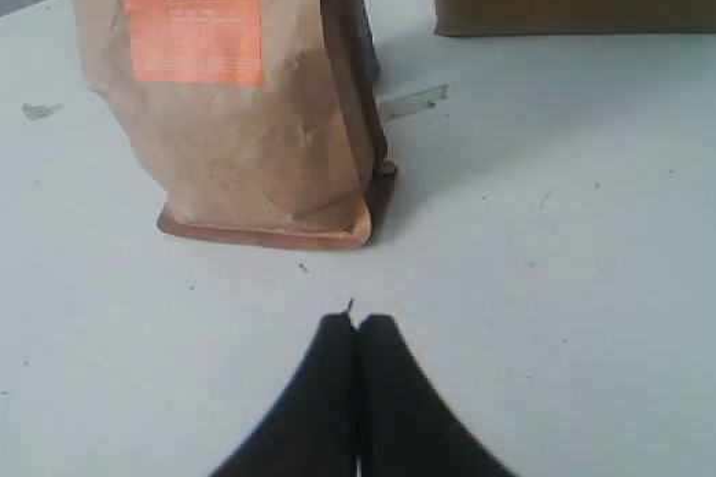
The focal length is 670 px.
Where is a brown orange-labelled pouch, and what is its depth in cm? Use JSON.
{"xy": [220, 47], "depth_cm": 27.6}
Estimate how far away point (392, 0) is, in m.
0.529
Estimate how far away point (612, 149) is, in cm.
35.1
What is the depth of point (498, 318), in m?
0.284
